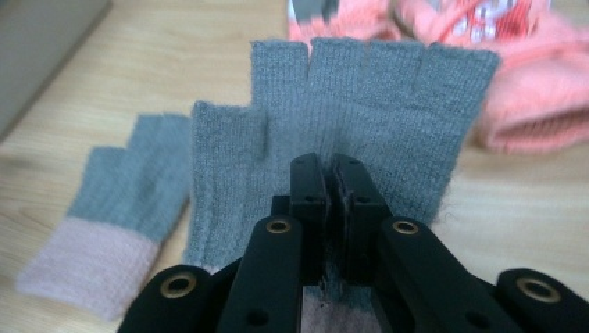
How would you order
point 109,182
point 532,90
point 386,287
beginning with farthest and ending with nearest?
point 109,182 > point 532,90 > point 386,287

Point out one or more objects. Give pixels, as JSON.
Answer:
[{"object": "pink cuff", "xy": [539, 120]}]

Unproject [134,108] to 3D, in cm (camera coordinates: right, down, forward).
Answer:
(-15.1, -5.4, 28.4)

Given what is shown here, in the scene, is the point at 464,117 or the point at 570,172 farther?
the point at 570,172

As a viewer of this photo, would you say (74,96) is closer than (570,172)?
No

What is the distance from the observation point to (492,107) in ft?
0.607

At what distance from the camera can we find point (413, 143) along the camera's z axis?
111 mm

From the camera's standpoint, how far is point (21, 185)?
0.258m

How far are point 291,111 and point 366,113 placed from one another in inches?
1.16

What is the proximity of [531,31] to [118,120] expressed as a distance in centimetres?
33.6

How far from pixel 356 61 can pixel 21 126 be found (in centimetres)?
34.1

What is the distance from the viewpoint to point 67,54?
33.1 cm

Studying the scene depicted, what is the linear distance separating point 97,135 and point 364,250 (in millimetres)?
283

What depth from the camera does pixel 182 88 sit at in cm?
28.9

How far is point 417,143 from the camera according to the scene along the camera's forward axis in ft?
0.363

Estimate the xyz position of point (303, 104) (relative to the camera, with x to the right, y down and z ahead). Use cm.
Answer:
(0.4, -2.4, 12.0)

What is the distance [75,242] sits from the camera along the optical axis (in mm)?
206

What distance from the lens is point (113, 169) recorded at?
239 millimetres
